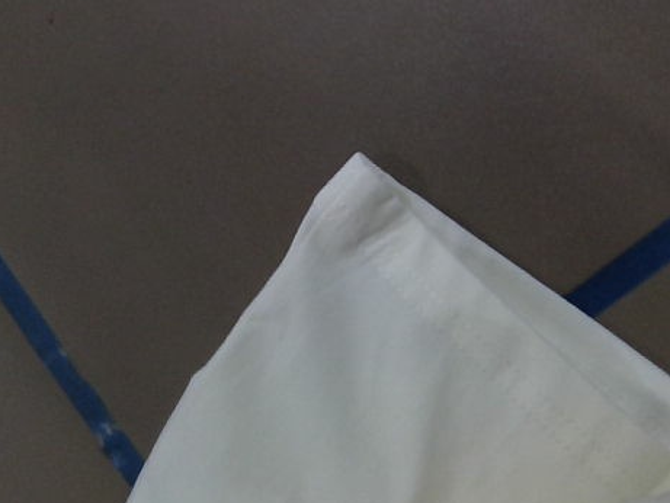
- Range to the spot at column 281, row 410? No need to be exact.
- 21 cm or so.
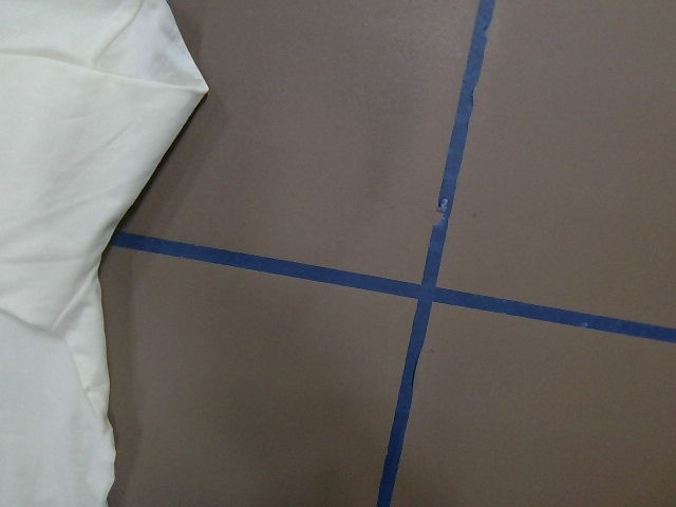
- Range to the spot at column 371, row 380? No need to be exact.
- 33 cm or so.
